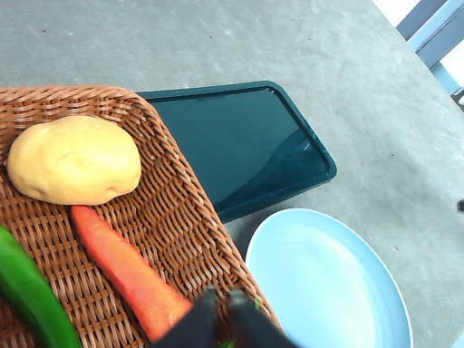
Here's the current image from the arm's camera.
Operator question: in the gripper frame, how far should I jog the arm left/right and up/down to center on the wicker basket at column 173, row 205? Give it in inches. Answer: left 1.6 and down 1.4
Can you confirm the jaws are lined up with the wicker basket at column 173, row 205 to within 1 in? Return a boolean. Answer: false
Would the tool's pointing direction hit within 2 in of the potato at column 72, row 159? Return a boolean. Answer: false
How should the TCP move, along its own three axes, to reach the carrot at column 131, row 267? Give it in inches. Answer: left 2.5, down 2.5 and forward 5.7
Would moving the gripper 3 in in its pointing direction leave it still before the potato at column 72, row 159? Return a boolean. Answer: true
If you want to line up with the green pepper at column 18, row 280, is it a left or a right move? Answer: left
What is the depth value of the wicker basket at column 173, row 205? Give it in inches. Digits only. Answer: 13.3
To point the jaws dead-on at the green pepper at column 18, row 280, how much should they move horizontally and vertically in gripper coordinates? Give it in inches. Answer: left 4.9 and down 2.0
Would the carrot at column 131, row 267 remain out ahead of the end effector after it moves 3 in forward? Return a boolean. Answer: true
